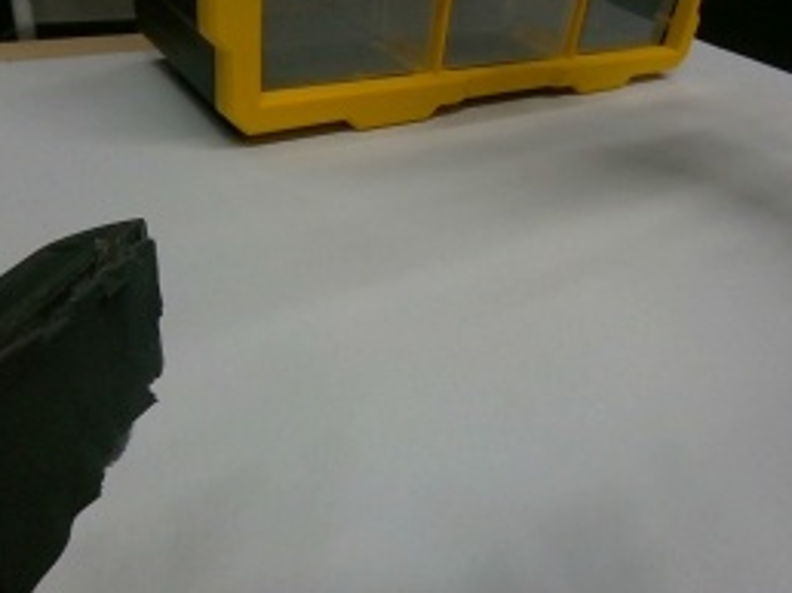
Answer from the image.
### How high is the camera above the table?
approx. 16.3 cm

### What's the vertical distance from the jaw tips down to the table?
approx. 9.8 cm

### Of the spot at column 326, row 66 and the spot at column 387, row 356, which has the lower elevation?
the spot at column 387, row 356

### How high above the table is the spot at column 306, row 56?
approx. 4.1 cm

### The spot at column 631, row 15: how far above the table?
approx. 5.1 cm

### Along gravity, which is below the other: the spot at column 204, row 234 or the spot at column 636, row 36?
the spot at column 204, row 234

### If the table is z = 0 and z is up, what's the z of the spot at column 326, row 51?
approx. 4.3 cm

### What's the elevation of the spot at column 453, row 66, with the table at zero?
approx. 2.7 cm

